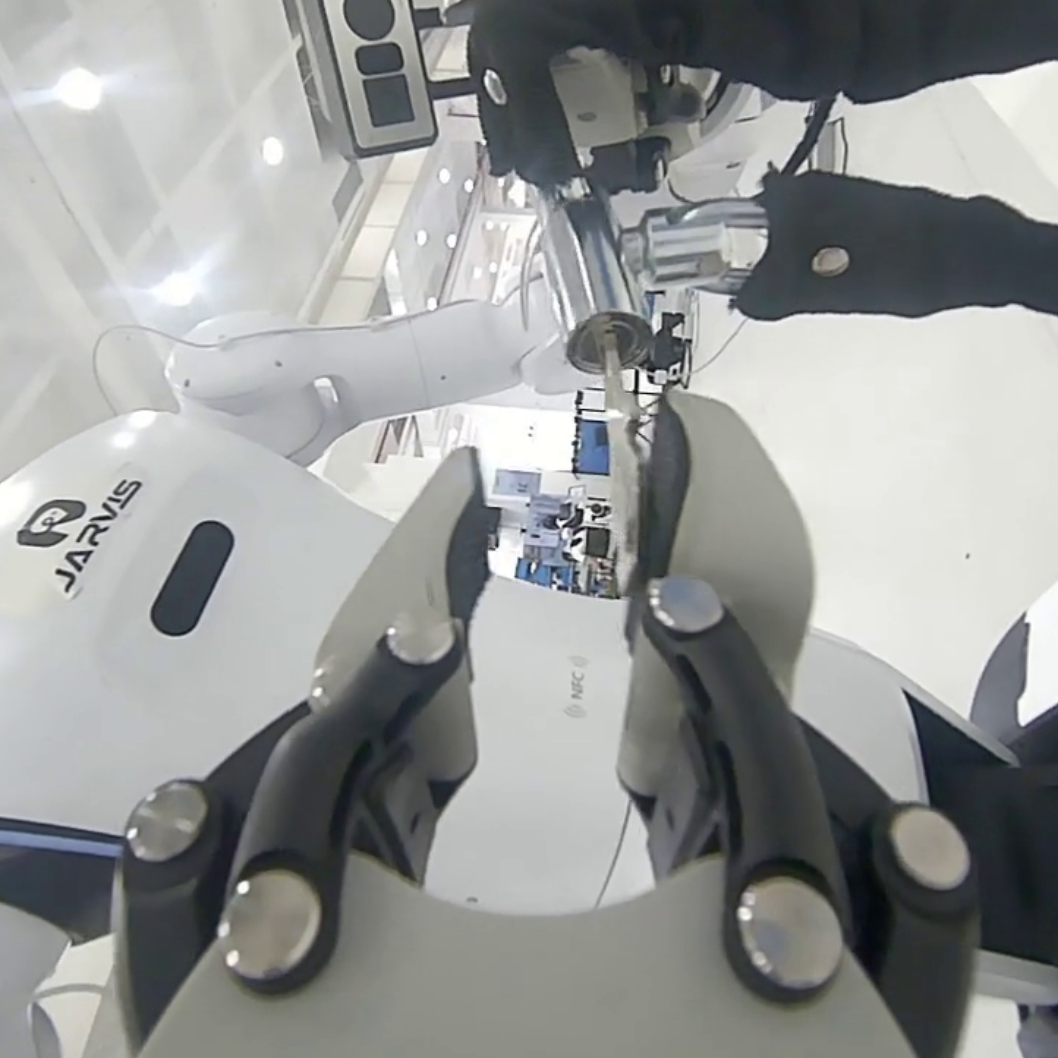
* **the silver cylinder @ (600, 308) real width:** 17 mm
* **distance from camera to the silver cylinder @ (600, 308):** 153 mm
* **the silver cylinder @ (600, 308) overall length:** 37 mm
